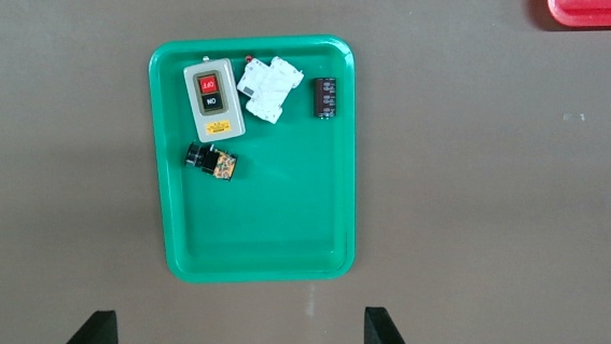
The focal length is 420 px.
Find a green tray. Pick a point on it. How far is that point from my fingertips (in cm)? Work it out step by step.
Where the fingertips would meet: at (243, 316), depth ≈ 16.4 cm
Green tray: at (279, 221), depth ≈ 60.1 cm
Forward = object depth - fingertip depth = 60.1 - 16.4 = 43.7 cm
Right of the fingertips ≈ 2.5 cm
Down from the fingertips ≈ 2.8 cm
Distance = √(forward² + right² + down²) = √(43.7² + 2.5² + 2.8²) = 43.9 cm
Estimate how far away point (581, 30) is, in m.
0.543
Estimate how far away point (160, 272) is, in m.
0.623
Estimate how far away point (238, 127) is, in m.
0.528
